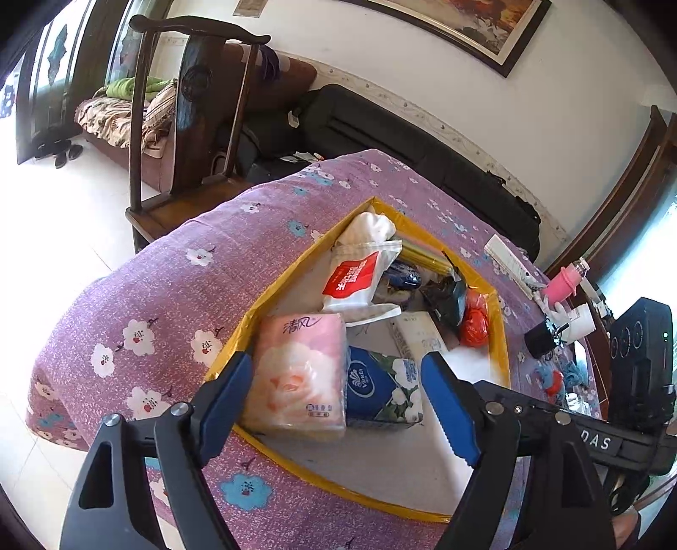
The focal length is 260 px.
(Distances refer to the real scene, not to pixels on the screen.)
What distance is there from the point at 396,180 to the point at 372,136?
1.052 m

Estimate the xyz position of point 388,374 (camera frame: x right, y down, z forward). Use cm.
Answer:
(3.5, 6.3, 17.3)

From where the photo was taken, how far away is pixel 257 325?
6.37 inches

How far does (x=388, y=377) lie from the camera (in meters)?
0.171

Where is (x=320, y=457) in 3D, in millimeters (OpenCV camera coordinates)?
(-11, 108, 138)

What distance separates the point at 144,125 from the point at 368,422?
1.670m

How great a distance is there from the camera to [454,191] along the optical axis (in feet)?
4.690

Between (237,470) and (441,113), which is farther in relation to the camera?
(441,113)

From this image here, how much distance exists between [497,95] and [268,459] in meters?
2.046

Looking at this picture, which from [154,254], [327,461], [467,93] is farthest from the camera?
[467,93]

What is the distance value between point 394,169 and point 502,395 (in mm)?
654

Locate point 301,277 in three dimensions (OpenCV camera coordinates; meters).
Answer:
(-0.031, -0.006, 0.223)

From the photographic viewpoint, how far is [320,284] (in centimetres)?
23.3

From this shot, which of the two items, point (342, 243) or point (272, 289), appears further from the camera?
point (342, 243)

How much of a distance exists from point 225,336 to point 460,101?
1905mm

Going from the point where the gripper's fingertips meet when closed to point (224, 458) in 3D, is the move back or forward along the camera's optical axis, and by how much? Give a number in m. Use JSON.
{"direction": "back", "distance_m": 0.023}

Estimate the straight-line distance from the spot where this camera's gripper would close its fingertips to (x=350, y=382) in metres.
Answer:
0.038

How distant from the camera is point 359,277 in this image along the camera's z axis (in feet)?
0.661

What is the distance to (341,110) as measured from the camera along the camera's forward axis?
4.498 feet

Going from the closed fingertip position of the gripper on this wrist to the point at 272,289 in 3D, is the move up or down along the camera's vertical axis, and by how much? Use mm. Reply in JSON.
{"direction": "up", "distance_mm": 32}

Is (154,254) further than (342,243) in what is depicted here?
No

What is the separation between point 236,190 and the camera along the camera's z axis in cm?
76.3

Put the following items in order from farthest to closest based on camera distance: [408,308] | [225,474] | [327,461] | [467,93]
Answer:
[467,93], [408,308], [327,461], [225,474]

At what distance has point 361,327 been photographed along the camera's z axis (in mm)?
228

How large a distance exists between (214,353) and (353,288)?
108 mm

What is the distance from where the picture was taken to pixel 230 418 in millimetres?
80

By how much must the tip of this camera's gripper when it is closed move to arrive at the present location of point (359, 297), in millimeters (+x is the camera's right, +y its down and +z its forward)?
(15, -26, 50)
